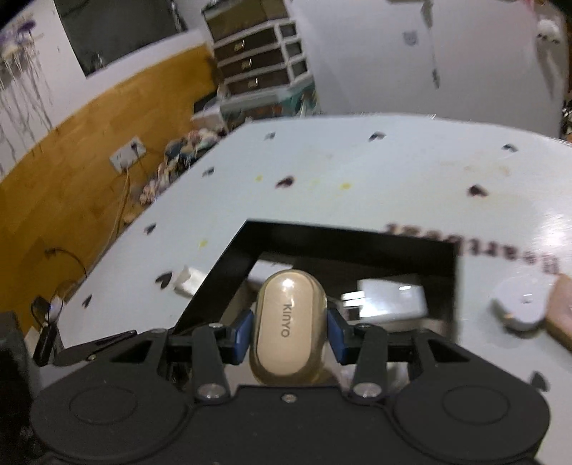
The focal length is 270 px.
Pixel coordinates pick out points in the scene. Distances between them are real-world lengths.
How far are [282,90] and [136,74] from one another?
2.266 feet

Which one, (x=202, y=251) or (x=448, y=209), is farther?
(x=202, y=251)

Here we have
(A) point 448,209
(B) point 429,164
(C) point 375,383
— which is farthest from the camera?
(B) point 429,164

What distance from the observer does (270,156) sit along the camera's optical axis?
1.675 feet

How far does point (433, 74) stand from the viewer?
0.779 m

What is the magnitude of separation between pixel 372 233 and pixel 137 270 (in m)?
0.368

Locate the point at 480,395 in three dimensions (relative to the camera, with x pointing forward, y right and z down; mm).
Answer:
(45, 45, 35)

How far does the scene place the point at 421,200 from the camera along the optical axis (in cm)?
31.0

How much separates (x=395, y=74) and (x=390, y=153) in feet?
2.552

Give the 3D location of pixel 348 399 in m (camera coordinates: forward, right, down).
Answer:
(0.053, 0.013, 0.034)

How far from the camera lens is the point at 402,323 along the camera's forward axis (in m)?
0.194

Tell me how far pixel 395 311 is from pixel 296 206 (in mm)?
223

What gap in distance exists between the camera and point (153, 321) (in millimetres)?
299

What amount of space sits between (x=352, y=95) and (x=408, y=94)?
26.1 cm

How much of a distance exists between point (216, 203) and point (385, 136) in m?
0.332

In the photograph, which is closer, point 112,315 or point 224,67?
point 112,315

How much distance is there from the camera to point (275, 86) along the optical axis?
0.949m

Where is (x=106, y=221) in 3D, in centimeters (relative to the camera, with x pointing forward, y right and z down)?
(93.4, -79.2, -11.2)

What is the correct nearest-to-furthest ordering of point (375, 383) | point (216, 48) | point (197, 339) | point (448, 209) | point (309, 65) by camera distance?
1. point (375, 383)
2. point (197, 339)
3. point (448, 209)
4. point (216, 48)
5. point (309, 65)

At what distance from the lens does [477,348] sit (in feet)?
0.575

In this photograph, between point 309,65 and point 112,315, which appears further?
point 309,65

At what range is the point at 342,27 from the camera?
0.808 meters

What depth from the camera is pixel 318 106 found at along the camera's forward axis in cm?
114.8
